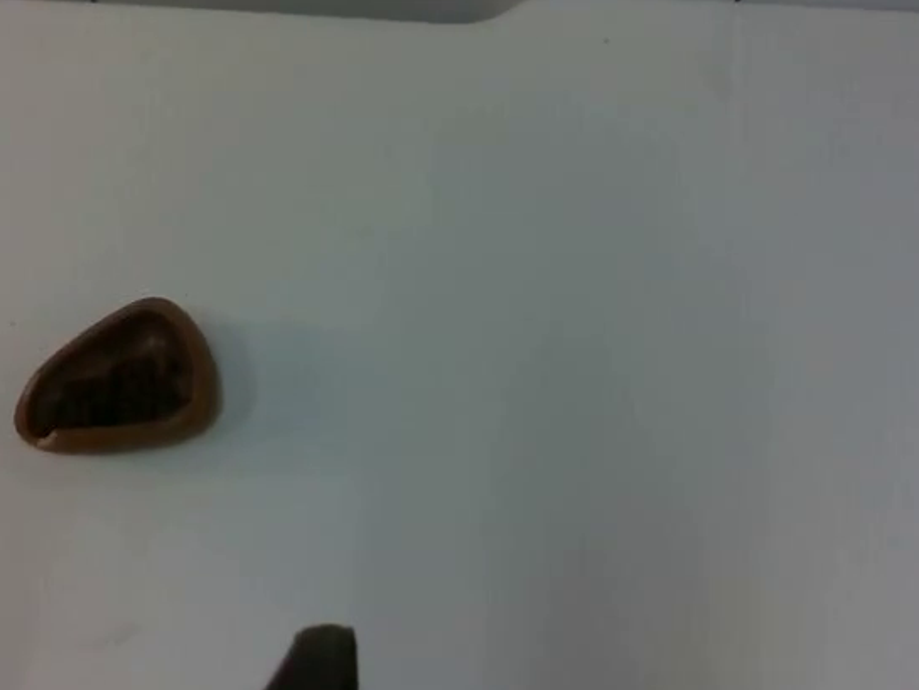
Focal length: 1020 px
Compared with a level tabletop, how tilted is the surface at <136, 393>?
About 15°
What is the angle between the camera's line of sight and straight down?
About 31°
